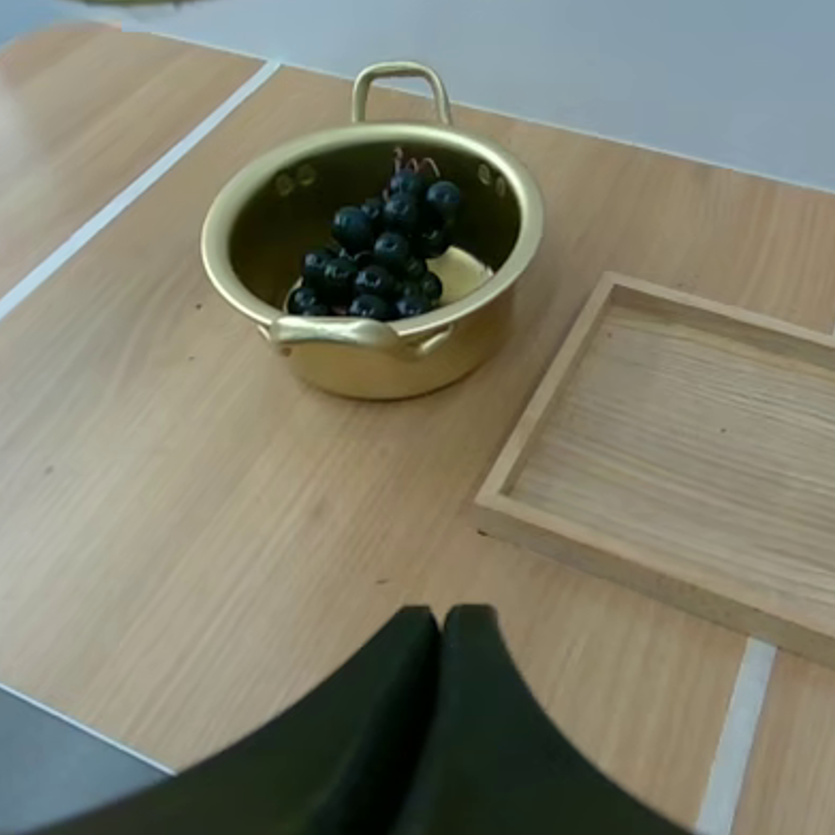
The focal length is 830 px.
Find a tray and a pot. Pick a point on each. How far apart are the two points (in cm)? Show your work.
Tray: at (733, 462), depth ≈ 38.9 cm
Pot: at (272, 214), depth ≈ 44.4 cm
Gap in the image plane ≈ 26.7 cm
Depth gap = 44.4 - 38.9 = 5.5 cm
Distance = √(gap in the image plane² + depth gap²) = √(26.7² + 5.5²) = 27.3 cm
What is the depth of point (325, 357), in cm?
38.8
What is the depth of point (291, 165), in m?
0.443
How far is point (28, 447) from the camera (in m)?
0.410
